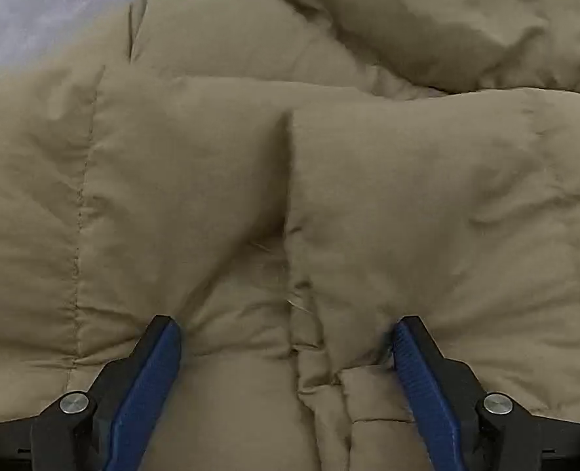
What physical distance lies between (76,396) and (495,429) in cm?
8.6

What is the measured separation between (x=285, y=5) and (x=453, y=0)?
3.03 inches

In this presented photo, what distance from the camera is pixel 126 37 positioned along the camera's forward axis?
0.142 meters

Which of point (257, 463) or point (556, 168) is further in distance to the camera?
point (556, 168)

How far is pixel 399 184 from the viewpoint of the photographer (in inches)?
4.43

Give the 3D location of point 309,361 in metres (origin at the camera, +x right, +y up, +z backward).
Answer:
(0.005, -0.035, -0.106)

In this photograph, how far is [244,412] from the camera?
0.330 ft

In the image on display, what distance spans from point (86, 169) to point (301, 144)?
69 mm

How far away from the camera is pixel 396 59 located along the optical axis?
16.2cm

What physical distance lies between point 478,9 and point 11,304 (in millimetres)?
220

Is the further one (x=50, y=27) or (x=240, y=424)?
(x=50, y=27)

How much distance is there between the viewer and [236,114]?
12.7 centimetres

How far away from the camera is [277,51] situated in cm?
14.5

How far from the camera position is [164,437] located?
0.094m

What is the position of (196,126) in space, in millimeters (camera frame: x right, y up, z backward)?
(-30, 35, -124)

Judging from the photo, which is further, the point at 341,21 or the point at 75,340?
the point at 341,21

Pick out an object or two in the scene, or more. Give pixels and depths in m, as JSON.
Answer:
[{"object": "tan puffer jacket", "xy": [512, 230], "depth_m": 0.114}]

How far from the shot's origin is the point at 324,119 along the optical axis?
4.74 inches
